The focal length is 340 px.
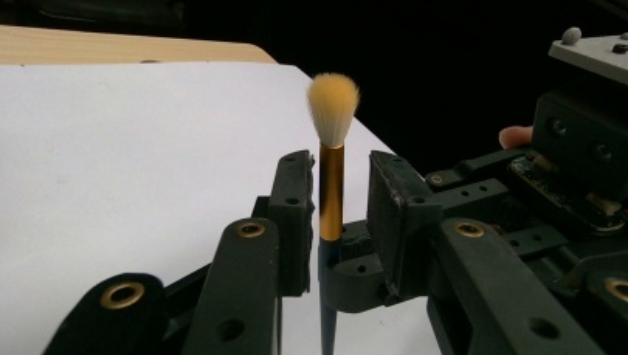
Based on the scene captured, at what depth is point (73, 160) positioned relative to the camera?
0.260 metres

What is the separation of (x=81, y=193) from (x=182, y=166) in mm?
82

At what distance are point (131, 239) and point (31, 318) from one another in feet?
0.225

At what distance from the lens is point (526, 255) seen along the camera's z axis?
0.120 metres

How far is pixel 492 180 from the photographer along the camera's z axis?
0.154 meters

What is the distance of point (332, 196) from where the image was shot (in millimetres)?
99

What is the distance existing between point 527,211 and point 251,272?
0.431 feet

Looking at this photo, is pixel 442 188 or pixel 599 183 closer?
pixel 599 183

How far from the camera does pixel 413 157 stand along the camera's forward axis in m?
1.099

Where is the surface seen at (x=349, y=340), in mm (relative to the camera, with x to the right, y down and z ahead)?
(28, 127, 260)

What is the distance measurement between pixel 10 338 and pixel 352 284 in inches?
7.19

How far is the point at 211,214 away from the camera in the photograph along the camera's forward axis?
0.934ft

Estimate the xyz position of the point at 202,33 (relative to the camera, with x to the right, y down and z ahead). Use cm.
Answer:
(-42.3, -54.7, 128.0)

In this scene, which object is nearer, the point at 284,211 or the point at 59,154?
the point at 284,211

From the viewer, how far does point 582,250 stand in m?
0.118

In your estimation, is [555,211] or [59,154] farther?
[59,154]

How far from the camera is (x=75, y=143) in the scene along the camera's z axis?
272 mm

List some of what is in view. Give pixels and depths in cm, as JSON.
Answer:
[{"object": "makeup brush", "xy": [331, 186], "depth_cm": 9.6}]
